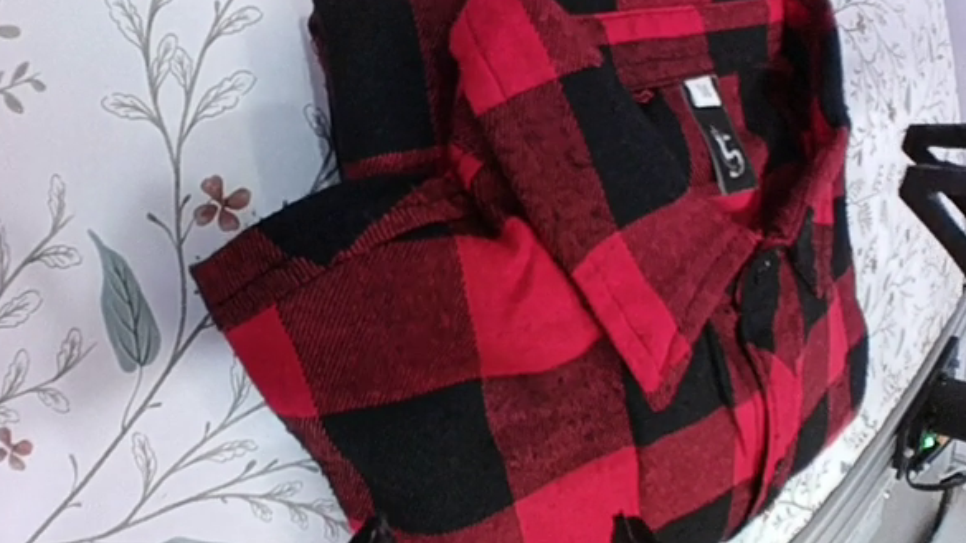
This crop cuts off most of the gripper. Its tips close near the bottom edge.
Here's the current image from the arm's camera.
What's the left-right and up-down distance between where the gripper is pointing and the flannel? The offset is 5 millimeters to the right and 20 millimeters up.
Question for the scene: gripper goes 80 millimeters ahead in its facing direction — is the flannel still beyond it? no
